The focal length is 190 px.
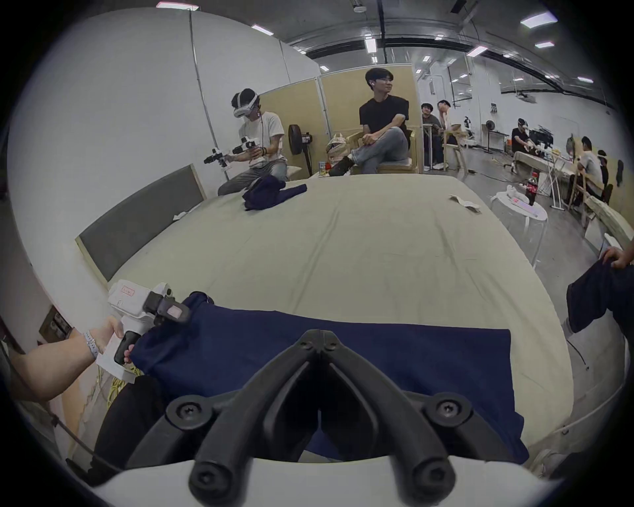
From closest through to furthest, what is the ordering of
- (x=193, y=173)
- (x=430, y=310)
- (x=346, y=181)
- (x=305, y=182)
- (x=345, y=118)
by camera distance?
(x=430, y=310) → (x=346, y=181) → (x=305, y=182) → (x=193, y=173) → (x=345, y=118)

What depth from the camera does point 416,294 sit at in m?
0.316

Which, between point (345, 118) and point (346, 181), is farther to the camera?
point (345, 118)

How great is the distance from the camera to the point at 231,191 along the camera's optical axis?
1465 mm

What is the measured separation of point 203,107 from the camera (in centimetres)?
132.3

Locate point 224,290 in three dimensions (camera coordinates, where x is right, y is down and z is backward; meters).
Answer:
(-0.234, 0.093, -0.433)

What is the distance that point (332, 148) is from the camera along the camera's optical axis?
5.780ft

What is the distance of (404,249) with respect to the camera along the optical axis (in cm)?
42.4

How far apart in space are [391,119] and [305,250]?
4.739 ft

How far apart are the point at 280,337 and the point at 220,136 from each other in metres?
2.203

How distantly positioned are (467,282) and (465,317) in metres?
0.091

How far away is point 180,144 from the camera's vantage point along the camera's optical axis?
1.229 m

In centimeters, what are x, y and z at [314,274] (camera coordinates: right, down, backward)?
(-0.6, 4.7, -41.8)

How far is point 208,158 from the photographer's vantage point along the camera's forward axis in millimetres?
1169

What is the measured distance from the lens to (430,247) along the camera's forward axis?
0.409m

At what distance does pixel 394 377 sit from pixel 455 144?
3.367 metres

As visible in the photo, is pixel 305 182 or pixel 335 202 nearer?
pixel 335 202

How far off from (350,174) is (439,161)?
7.360 ft

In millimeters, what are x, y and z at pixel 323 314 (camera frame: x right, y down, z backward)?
(12, 110, -326)

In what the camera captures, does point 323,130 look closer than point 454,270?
No

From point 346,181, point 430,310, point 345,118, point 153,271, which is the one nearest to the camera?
point 430,310

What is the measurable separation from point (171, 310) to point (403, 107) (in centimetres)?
182.4

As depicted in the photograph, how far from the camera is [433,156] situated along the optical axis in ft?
8.120
